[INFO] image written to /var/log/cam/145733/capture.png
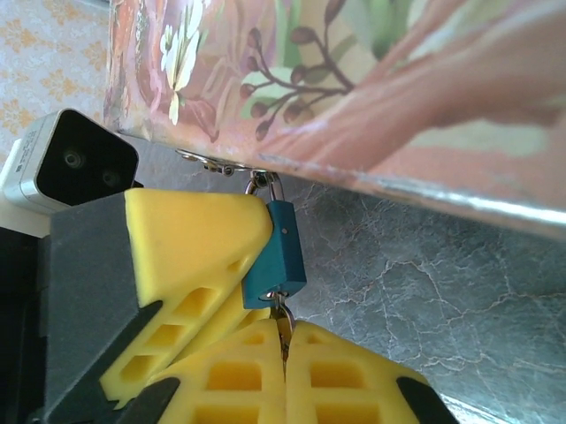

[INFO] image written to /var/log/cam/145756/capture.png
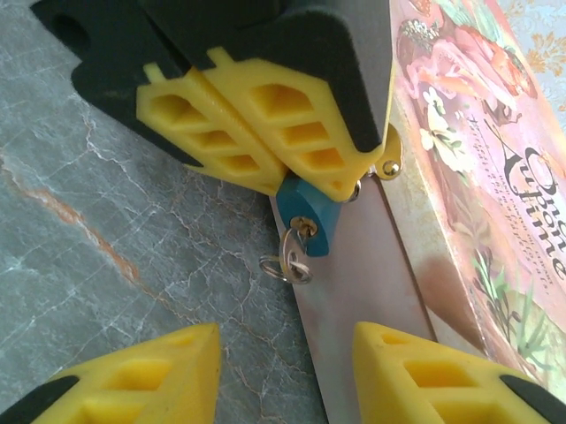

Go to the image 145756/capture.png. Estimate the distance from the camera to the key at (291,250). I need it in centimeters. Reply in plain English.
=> The estimated depth of the key at (291,250) from the camera is 9.6 centimeters.
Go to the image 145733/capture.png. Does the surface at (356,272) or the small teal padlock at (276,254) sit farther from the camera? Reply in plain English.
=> From the camera's viewpoint, the farther of the surface at (356,272) and the small teal padlock at (276,254) is the surface at (356,272).
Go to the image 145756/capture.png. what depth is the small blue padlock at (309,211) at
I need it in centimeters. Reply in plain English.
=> Seen from the camera, the small blue padlock at (309,211) lies at a depth of 9.4 centimeters.
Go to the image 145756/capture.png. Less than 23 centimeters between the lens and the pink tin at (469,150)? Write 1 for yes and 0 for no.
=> 1
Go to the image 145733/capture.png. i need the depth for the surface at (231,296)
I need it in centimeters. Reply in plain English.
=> The distance from the camera to the surface at (231,296) is 10.5 centimeters.
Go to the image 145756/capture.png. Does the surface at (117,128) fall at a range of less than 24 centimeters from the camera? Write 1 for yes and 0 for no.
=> 1
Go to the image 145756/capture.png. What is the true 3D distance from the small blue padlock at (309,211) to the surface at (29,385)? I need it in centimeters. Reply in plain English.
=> The small blue padlock at (309,211) and the surface at (29,385) sit about 11.3 centimeters from each other.
